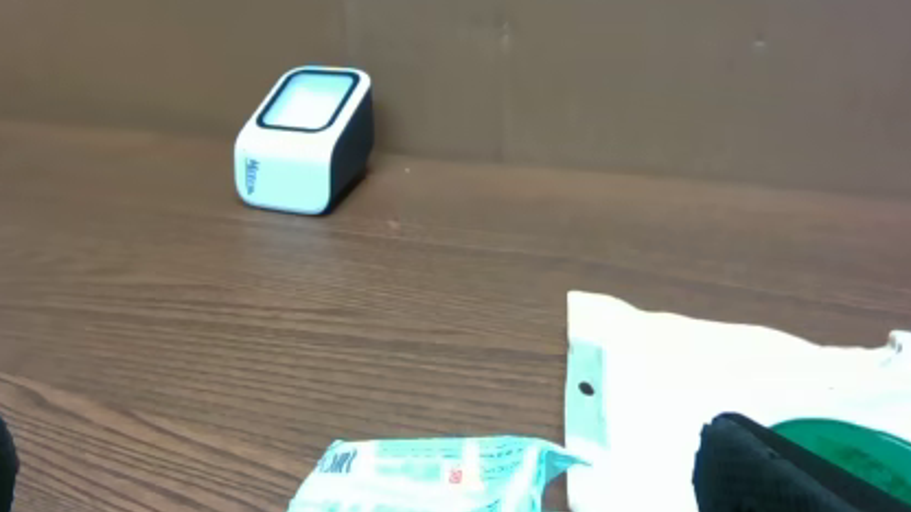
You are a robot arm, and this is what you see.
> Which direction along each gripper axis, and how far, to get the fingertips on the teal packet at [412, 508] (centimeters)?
right: 1.9 cm / down: 14.5 cm / forward: 11.6 cm
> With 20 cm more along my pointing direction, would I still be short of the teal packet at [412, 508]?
no
